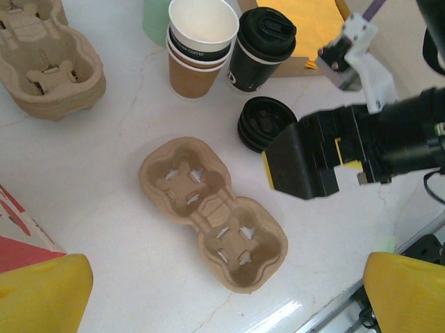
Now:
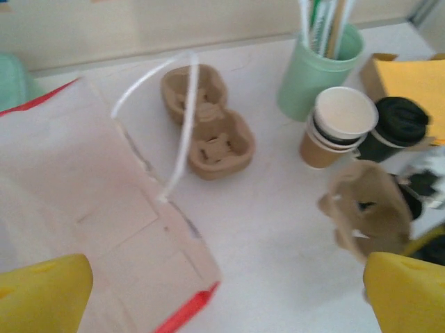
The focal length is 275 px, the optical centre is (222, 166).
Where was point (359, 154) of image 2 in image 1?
[234, 79]
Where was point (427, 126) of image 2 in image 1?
[295, 38]
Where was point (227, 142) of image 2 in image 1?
[72, 72]
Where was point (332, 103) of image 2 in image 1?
[190, 11]
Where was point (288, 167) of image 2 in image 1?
[159, 101]
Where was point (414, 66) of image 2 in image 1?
out of view
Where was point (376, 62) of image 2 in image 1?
out of view
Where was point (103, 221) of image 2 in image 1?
out of view
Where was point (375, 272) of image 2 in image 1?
on the gripper
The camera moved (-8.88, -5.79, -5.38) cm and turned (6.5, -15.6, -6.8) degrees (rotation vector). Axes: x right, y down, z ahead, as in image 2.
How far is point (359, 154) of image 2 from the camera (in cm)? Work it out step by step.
Match in image 1: (234, 79)
Lens distortion: small
With the camera's turn undone = (234, 79) rotated by (-6.5, 15.6, 6.8) degrees = (319, 115)
Disparity in x = 319 − 359 = -40 px
Pixels from centre = 319 − 222 = 97 px
Depth = (focal length × move right − pixels from centre × move ahead) / disparity = (275 × (-8.88) − 97 × (-5.38)) / (-40) = (-2442 − (-521.86)) / (-40) = -1920.14 / (-40) = 48.0 cm
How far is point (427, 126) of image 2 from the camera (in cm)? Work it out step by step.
Match in image 1: (295, 38)
Lens distortion: small
With the camera's turn undone = (295, 38) rotated by (-6.5, 15.6, 6.8) degrees = (393, 76)
Disparity in y = 76 − 126 = -50 px
Pixels from centre = 76 − 166 = -90 px
Depth = (focal length × move down − pixels from centre × move ahead) / disparity = (275 × (-5.79) − (-90) × (-5.38)) / (-50) = (-1592.25 − 484.2) / (-50) = -2076.45 / (-50) = 41.5 cm
